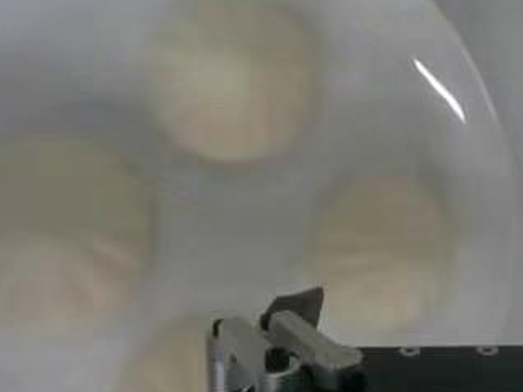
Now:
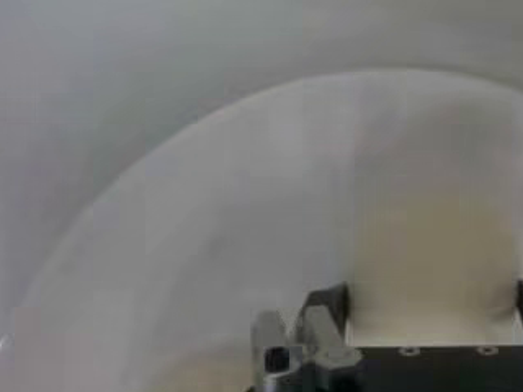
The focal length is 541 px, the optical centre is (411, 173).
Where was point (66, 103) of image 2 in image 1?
out of view
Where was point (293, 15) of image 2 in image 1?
out of view
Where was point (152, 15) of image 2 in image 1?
out of view
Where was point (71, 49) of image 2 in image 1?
out of view
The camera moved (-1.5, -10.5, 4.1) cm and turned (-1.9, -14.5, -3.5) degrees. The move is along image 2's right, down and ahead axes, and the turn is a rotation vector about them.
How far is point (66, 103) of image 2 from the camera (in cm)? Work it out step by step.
Same point in image 1: out of view, so can't triangulate
Depth by eye ≈ 21.4 cm
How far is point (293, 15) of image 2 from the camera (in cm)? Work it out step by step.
Same point in image 1: out of view, so can't triangulate
Depth by eye ≈ 23.2 cm
